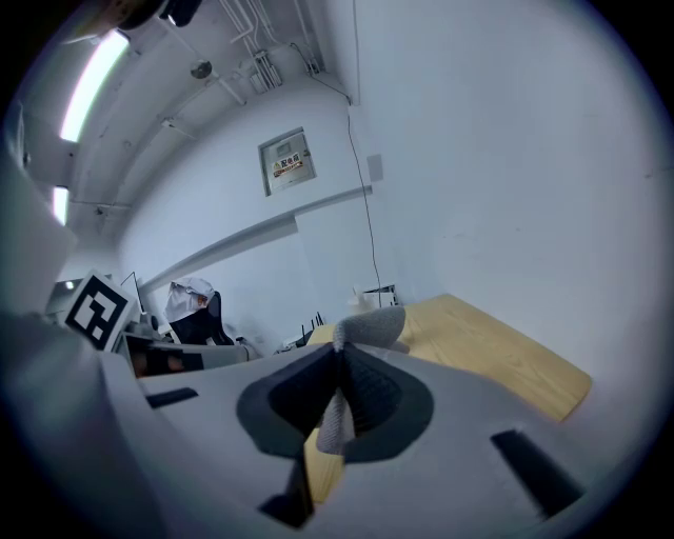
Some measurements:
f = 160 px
- Tell me the distance from the camera to the spot at pixel (x=379, y=240). I need it in cm.
= 120.5
- Which has the lower depth value, the spot at pixel (x=231, y=133) or the spot at pixel (x=352, y=123)?
= spot at pixel (x=352, y=123)
- Where along the depth axis is the spot at pixel (x=351, y=173), counting from the camera (cm)?
= 113.2
- Less than 80 cm between the lens and the spot at pixel (x=294, y=126)?
= no
- depth check: the spot at pixel (x=452, y=171) vs the spot at pixel (x=311, y=258), which is farther
= spot at pixel (x=311, y=258)
- how far away is the spot at pixel (x=452, y=171) from the spot at pixel (x=294, y=126)
I need it in cm.
= 146.3
